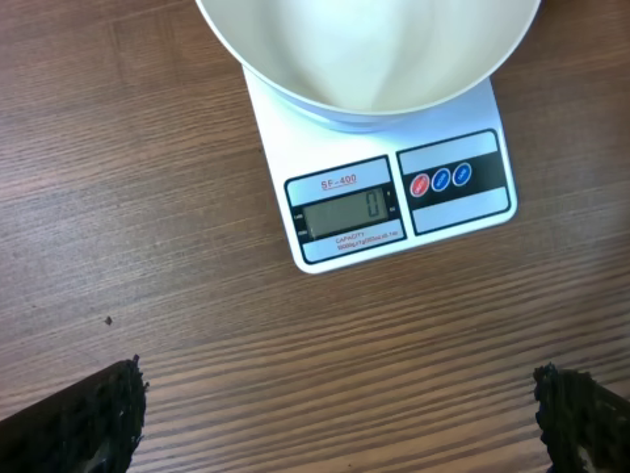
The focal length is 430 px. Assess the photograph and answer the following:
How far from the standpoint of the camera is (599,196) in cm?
28.8

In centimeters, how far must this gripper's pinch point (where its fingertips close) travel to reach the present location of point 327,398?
20.6

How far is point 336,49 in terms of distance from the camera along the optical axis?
0.25 m

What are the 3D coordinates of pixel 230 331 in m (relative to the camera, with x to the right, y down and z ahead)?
(-0.055, 0.063, 0.288)

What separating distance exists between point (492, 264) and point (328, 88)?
16.2cm

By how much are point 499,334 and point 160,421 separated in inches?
9.26

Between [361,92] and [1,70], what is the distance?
0.765 feet

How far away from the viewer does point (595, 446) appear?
7.5 cm

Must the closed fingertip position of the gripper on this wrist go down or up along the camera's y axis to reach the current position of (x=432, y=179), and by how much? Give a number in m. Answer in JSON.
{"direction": "up", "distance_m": 0.071}

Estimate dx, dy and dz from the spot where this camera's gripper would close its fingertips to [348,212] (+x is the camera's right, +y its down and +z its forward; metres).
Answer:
(0.014, -0.049, 0.174)

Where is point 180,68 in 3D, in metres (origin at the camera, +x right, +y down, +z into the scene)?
(-0.088, -0.111, 0.290)

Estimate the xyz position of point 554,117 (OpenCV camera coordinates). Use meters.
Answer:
(0.171, -0.085, 0.289)

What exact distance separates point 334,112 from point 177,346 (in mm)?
189

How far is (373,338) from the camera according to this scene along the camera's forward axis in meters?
0.29

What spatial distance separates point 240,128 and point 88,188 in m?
0.11

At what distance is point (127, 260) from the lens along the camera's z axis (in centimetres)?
28.8

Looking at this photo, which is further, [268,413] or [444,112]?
[268,413]

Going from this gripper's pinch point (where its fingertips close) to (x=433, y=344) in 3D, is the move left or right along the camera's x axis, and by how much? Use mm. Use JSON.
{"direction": "right", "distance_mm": 75}

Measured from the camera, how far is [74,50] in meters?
0.29

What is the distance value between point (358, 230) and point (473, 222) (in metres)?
0.08

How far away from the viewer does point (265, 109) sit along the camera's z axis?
266 mm

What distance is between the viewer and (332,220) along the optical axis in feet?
0.88

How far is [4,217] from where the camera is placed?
11.38 inches

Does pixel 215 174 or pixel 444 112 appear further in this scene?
pixel 215 174

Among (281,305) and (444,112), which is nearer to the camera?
(444,112)
